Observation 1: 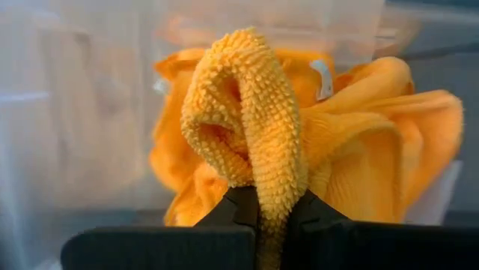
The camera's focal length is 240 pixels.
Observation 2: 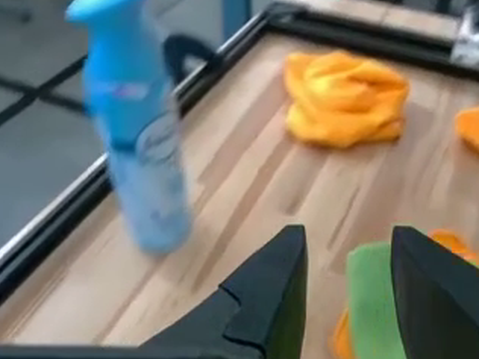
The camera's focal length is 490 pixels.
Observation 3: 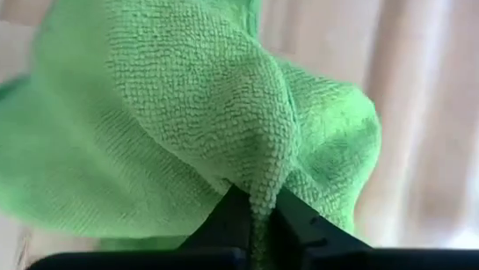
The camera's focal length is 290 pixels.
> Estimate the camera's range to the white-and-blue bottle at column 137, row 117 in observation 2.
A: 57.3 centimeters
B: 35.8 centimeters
B
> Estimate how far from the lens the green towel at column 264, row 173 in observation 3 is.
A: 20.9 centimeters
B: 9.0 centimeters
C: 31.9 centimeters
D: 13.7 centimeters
B
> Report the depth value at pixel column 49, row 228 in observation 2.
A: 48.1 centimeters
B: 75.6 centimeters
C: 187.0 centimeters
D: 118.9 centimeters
A
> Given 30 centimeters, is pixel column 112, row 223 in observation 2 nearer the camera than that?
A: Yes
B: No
B
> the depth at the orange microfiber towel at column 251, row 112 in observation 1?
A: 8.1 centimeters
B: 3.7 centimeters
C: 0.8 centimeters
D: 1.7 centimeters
A
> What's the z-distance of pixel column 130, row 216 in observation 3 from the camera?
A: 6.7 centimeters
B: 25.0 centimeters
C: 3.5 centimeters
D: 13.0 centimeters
D
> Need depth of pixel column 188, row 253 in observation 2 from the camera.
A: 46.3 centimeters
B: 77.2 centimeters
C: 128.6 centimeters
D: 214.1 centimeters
A
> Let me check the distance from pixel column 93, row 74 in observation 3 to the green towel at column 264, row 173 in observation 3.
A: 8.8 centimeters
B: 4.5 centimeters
A
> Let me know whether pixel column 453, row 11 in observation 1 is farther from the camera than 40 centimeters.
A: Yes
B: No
B
